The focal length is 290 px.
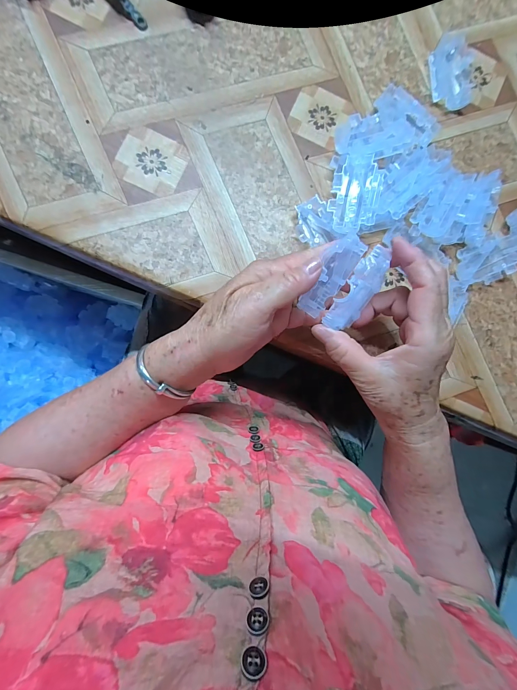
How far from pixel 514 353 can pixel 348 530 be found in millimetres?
261

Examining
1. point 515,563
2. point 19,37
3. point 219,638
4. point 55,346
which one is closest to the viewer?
point 219,638

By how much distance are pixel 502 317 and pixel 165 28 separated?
0.452 metres

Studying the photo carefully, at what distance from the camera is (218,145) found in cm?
28.8

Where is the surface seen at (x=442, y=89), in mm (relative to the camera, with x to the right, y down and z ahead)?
(194, -269, 306)

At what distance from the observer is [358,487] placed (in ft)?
0.861

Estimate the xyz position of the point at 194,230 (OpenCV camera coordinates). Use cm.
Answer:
(-6.3, -11.2, 28.4)

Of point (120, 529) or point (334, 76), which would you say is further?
point (334, 76)

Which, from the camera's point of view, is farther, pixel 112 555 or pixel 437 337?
pixel 437 337

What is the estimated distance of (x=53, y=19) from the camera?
0.274 metres

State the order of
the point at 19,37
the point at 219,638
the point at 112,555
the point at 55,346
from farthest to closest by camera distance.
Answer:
the point at 55,346 > the point at 19,37 > the point at 112,555 > the point at 219,638

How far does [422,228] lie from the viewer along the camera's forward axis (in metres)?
0.286

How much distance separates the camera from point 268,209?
291 millimetres

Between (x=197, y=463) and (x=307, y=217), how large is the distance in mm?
246

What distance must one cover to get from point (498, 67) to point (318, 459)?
46.6 cm

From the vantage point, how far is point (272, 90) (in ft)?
0.964

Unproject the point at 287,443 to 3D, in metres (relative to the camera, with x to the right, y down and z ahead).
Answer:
(0.029, 0.100, 0.294)

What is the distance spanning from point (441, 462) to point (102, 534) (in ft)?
0.833

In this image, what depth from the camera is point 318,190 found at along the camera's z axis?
0.971 feet

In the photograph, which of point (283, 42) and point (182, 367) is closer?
point (182, 367)

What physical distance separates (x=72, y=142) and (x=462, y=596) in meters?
0.537

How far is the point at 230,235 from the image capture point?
0.940 ft

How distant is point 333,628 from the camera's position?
149mm
